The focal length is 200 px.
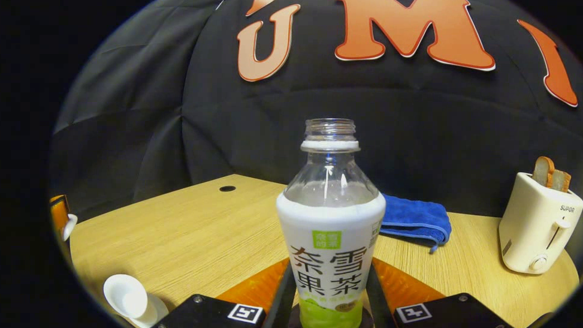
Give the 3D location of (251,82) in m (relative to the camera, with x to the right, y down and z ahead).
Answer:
(-0.133, -0.286, 0.542)

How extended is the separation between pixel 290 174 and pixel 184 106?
62.2cm

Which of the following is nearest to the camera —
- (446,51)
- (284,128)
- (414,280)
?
(414,280)

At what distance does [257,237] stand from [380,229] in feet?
0.676

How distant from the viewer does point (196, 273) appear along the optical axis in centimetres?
20.6

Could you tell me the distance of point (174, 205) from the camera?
0.449 metres

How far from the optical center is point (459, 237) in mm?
215

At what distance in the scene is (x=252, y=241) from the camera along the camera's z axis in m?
0.289

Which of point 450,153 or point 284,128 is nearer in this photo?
point 450,153

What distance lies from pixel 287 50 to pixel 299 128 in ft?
0.826

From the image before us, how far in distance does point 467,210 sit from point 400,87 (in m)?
0.339

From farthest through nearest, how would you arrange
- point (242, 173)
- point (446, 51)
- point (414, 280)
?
point (242, 173) → point (446, 51) → point (414, 280)

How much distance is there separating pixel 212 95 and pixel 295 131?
395 millimetres

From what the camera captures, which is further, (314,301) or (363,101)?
(363,101)

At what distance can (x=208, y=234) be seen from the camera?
0.314 m

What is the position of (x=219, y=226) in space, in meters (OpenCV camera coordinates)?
(-0.146, 0.133, 0.341)

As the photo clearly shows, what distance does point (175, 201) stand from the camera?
0.481m

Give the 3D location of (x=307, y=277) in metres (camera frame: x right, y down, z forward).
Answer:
(0.006, 0.069, 0.086)

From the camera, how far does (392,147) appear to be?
350 millimetres

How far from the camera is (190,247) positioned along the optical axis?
27.1 cm

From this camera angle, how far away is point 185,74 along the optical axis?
65.9 cm

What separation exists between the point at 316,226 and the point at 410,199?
0.376m
